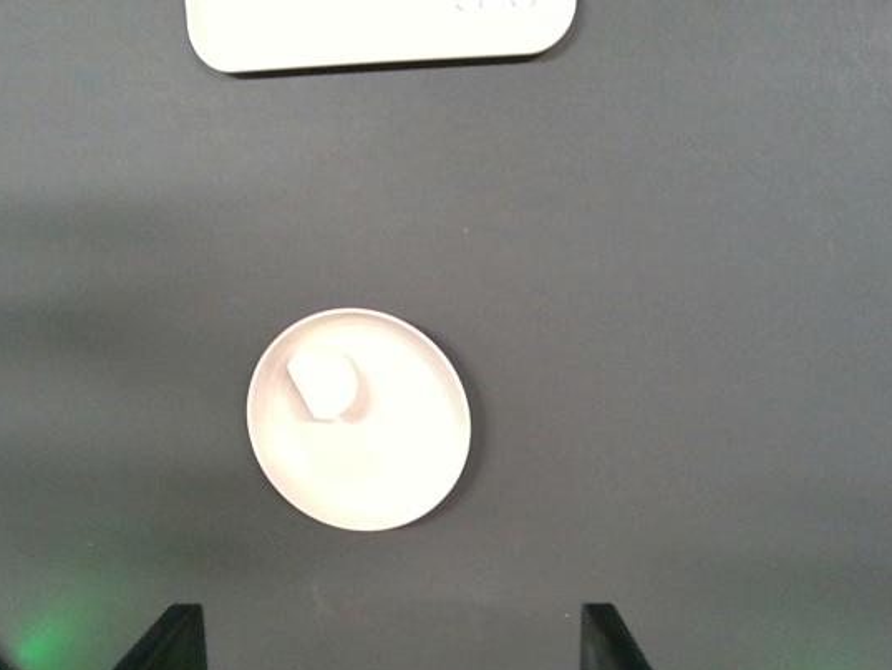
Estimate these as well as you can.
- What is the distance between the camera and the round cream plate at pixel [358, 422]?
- Maybe 568mm.
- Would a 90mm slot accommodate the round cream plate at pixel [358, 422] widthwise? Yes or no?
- No
